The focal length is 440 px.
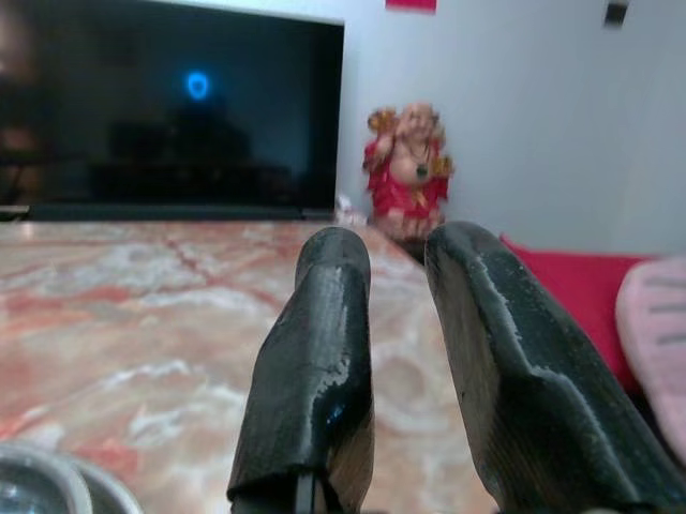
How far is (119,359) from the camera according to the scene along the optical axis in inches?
14.14

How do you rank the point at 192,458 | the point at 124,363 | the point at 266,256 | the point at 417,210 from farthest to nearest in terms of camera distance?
1. the point at 417,210
2. the point at 266,256
3. the point at 124,363
4. the point at 192,458

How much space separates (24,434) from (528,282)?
1.068 feet

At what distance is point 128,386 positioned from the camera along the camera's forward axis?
32.4 centimetres

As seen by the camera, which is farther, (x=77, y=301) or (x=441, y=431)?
(x=77, y=301)

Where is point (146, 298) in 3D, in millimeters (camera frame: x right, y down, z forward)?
(-218, 52, 484)

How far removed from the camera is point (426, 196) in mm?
1475

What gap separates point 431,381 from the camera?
1.154ft

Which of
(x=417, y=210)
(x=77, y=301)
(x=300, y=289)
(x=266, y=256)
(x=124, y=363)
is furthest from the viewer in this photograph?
(x=417, y=210)

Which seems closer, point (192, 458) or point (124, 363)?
point (192, 458)

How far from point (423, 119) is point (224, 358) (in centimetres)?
122.0

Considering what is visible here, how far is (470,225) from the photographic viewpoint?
0.09 meters

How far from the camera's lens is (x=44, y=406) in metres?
0.30

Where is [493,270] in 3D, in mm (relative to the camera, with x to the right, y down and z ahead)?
(25, 3, 71)

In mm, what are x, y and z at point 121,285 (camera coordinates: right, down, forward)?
(-261, 40, 515)

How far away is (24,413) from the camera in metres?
0.29

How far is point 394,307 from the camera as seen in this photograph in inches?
19.36

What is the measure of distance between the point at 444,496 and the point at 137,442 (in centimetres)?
18.8

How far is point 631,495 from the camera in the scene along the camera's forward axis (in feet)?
0.23

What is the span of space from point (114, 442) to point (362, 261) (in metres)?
0.26

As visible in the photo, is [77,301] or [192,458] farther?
[77,301]

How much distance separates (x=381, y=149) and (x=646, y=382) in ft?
3.14

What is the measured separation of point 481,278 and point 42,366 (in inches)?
15.33
